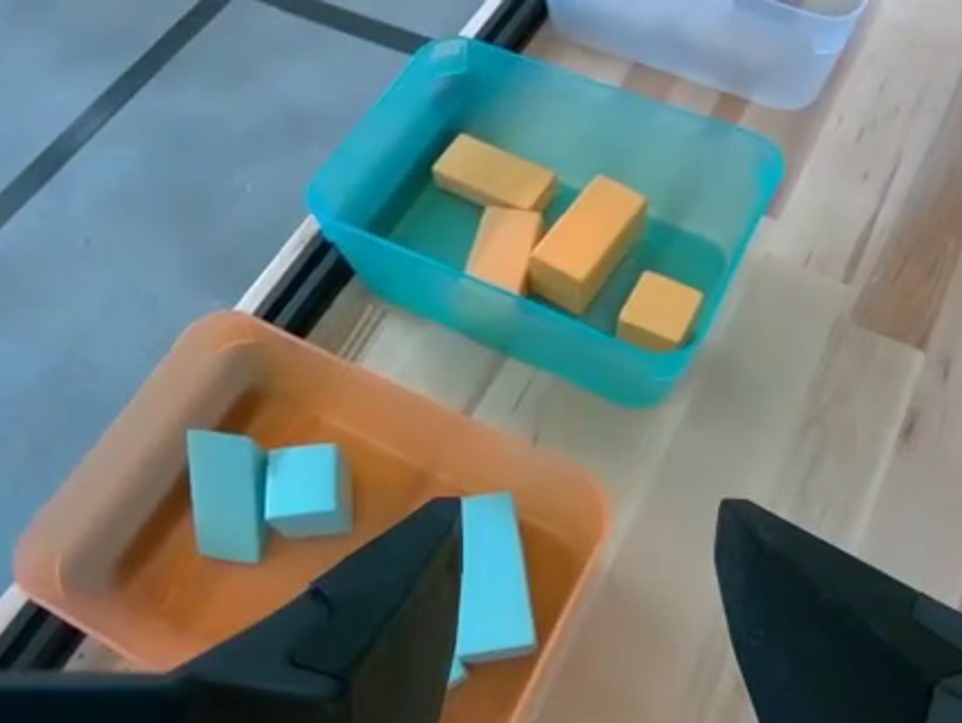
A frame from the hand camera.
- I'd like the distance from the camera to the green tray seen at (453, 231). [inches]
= 15.1
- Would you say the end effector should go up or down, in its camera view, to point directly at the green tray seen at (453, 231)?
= up
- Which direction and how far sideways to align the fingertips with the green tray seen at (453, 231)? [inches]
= left 2.2
